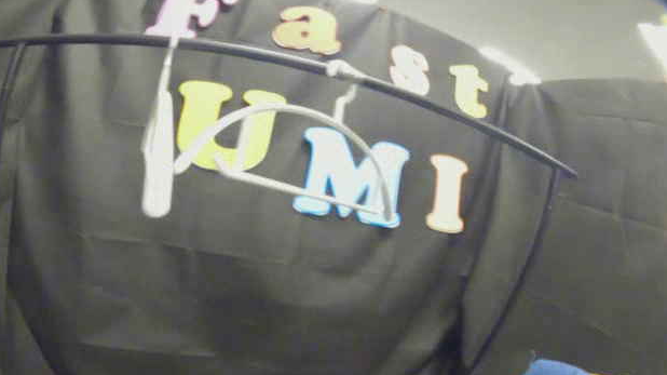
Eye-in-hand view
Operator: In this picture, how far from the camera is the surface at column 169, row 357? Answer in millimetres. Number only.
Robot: 845
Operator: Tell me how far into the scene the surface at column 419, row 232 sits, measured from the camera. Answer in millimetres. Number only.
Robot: 1189
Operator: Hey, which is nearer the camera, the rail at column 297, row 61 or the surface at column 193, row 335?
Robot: rail at column 297, row 61
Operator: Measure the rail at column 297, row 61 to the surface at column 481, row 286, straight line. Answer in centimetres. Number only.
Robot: 117.3
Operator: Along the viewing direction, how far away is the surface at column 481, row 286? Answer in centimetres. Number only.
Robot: 121.2
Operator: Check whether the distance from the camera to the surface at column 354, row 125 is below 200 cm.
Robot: yes
